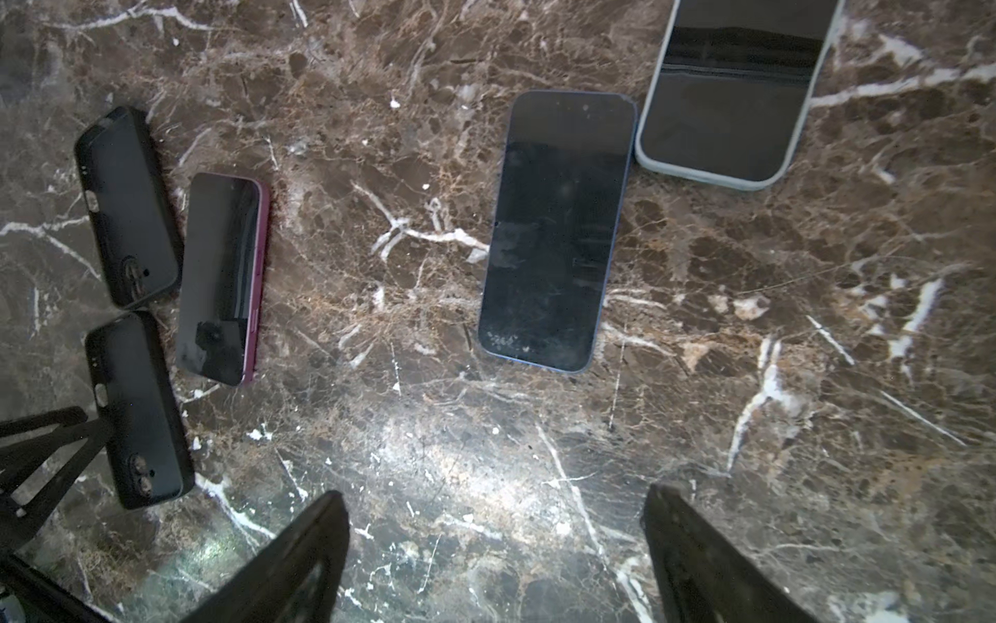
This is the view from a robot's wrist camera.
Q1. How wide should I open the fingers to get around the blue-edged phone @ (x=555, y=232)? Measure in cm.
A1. 7.0 cm

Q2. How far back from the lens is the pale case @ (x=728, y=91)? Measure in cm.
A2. 17.8 cm

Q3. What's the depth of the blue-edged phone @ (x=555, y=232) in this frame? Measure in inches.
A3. 7.9 in

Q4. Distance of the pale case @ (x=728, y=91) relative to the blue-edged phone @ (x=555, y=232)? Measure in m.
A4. 0.108 m

